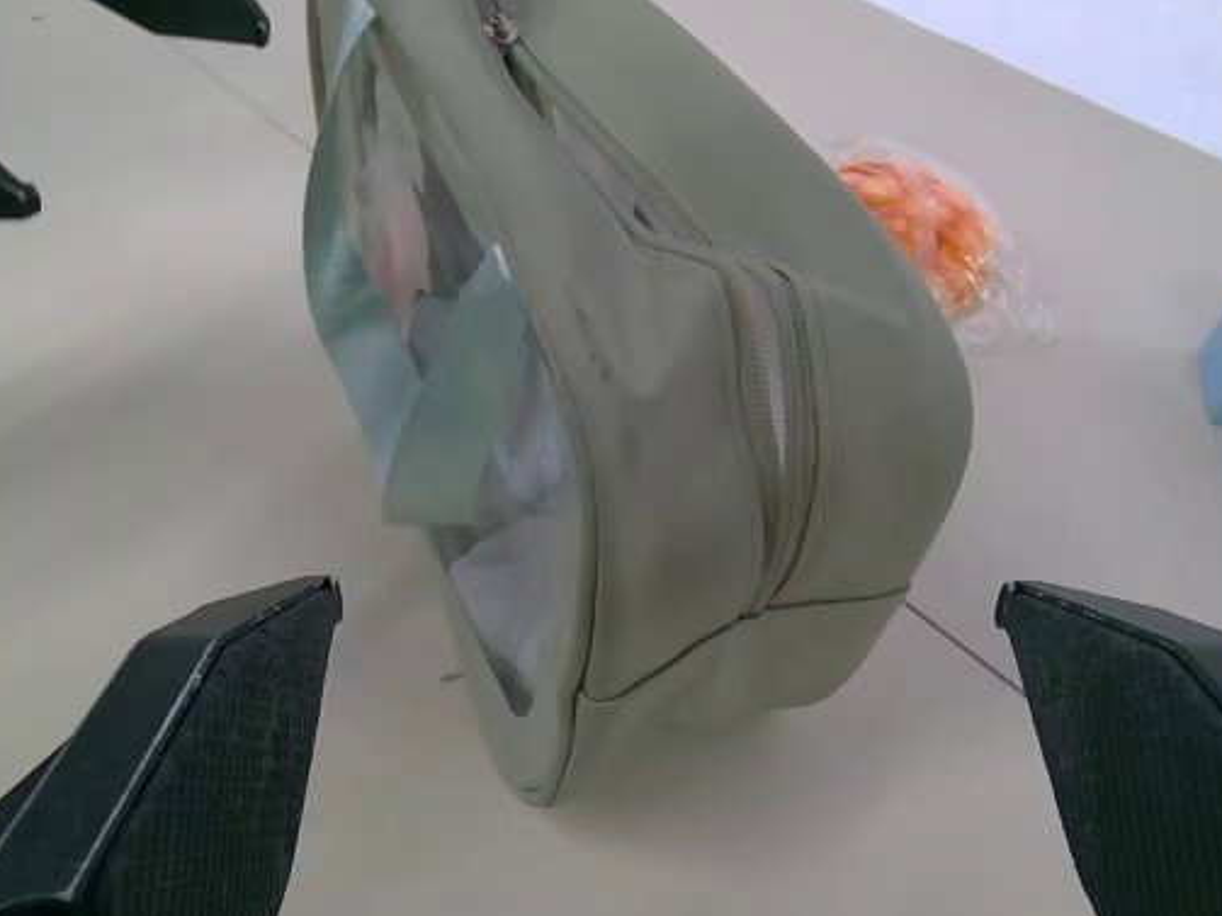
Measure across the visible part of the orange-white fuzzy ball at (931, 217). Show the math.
True span ≈ 8.1 cm
Edges: (883, 155), (990, 293)
Span in the image = √((990 − 883)² + (293 − 155)²) = 175 px
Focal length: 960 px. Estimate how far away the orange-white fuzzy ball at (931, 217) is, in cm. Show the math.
Depth = focal length × true span / span in the image = 960 × 8.1 / 175 = 44.4 cm
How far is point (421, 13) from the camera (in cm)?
20.5
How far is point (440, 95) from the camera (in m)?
0.192
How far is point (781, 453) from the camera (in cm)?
17.3
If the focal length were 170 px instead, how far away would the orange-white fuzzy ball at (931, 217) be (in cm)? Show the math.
Depth = focal length × true span / span in the image = 170 × 8.1 / 175 = 7.9 cm
